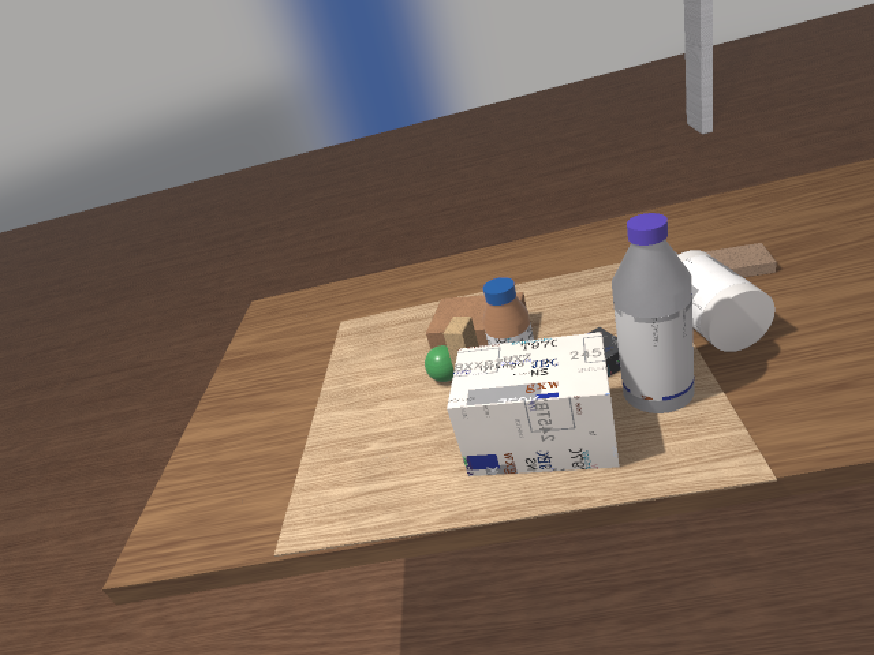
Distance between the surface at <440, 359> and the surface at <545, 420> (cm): 17.5
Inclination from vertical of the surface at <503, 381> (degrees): 90
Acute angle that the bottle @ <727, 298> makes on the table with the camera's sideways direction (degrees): 79
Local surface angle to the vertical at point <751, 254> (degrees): 90
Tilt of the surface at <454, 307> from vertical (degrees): 90
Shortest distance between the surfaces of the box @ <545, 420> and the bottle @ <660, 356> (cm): 1.4
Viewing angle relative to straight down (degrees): 58
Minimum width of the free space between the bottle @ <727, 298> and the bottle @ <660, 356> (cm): 3.3
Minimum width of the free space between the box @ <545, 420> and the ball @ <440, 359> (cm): 5.4
